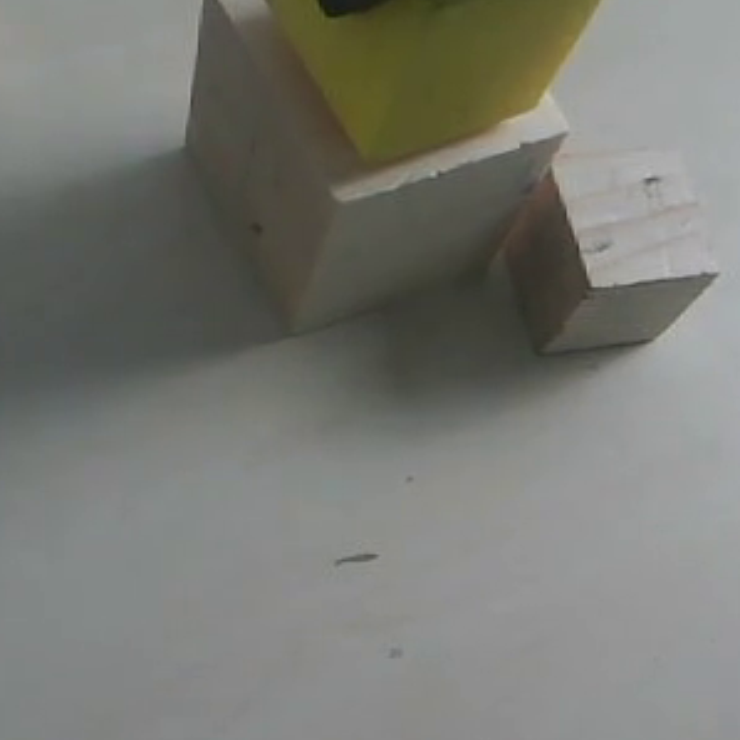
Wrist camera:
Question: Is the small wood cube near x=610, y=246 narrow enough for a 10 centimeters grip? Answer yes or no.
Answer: Yes.

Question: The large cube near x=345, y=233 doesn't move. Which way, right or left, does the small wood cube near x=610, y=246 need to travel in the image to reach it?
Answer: left

